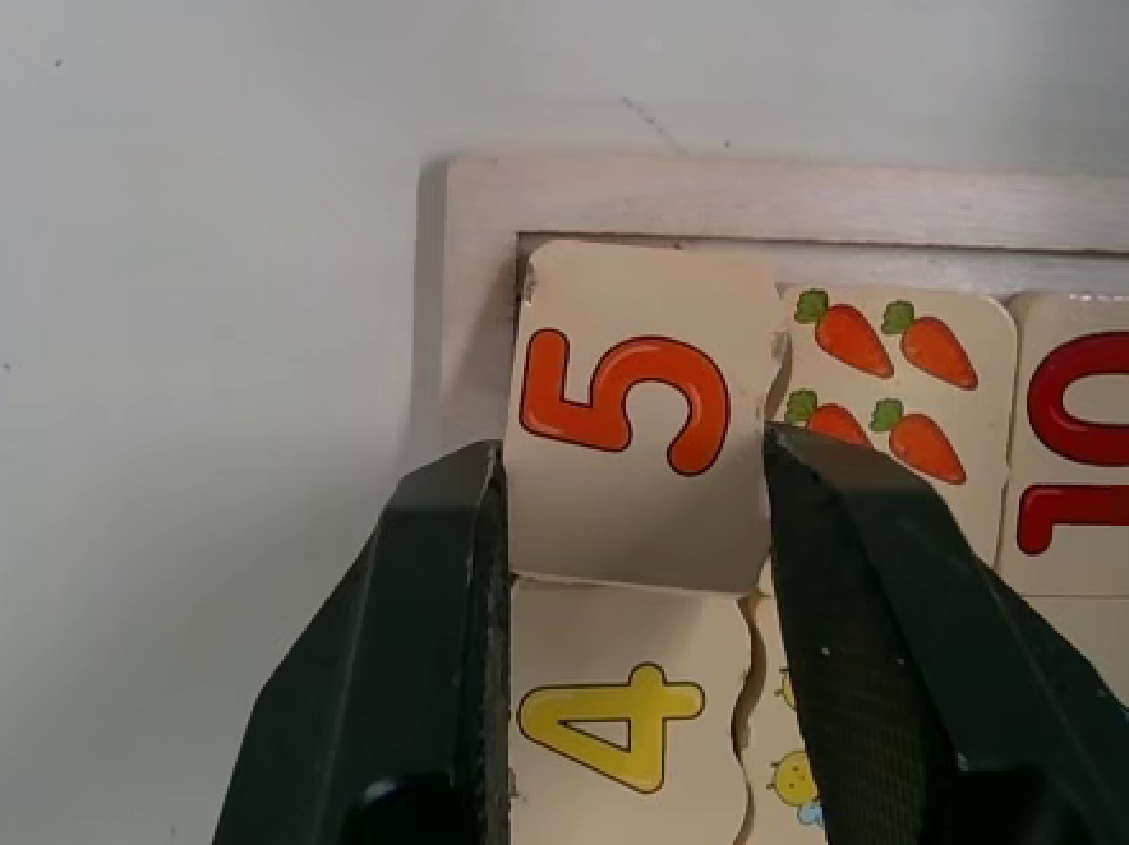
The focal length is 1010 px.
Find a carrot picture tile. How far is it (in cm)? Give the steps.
Location: (877, 386)
Edges: (780, 414), (1007, 428)
Apparent span = √((1007 - 780)² + (428 - 414)²) = 227 px
Real span ≈ 2.6 cm
Depth = focal length · real span / apparent span = 1010 · 2.6 / 227 = 11.6 cm
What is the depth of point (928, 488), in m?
0.081
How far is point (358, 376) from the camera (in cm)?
11.5
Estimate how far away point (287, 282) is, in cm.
11.3
